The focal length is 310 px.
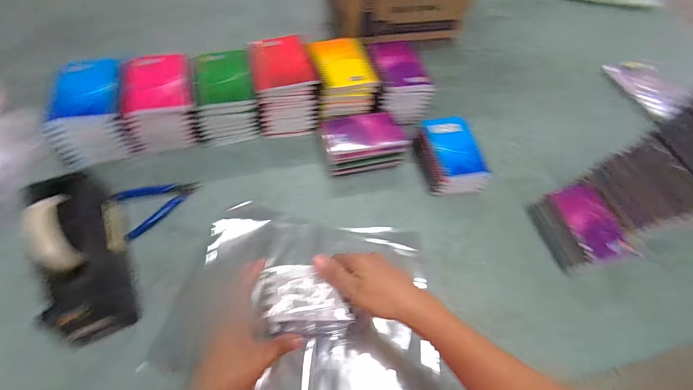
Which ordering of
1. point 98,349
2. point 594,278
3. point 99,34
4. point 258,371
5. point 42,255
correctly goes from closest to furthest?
point 258,371 → point 42,255 → point 98,349 → point 594,278 → point 99,34

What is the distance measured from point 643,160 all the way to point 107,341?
2.646 ft

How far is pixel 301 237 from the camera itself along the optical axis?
0.51m

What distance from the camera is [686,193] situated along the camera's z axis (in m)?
0.43

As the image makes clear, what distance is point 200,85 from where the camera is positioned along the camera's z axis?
1.763 ft

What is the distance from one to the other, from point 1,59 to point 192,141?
49.3 cm

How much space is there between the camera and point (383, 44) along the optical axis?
609 millimetres

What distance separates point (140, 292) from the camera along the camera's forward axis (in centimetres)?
43.2

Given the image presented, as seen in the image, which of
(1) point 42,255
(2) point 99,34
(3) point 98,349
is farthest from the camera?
(2) point 99,34

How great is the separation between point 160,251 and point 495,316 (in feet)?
1.68

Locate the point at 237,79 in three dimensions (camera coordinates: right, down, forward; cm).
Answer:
(-19.5, -20.7, 56.0)

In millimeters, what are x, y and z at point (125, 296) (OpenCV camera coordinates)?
(-298, 137, 421)

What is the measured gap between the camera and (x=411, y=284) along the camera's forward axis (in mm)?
327

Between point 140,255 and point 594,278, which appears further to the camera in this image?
point 594,278

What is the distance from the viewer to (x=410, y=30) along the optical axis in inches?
31.86

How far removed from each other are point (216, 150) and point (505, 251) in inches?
21.18

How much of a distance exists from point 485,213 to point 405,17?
0.54 metres

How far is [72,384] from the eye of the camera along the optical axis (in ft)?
1.25

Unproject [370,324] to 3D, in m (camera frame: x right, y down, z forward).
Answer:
(0.036, 0.190, 0.459)

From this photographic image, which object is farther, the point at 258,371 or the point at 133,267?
the point at 133,267

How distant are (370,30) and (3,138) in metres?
0.73

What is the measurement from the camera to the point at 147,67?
53.5 cm

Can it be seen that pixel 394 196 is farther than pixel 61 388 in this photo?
Yes
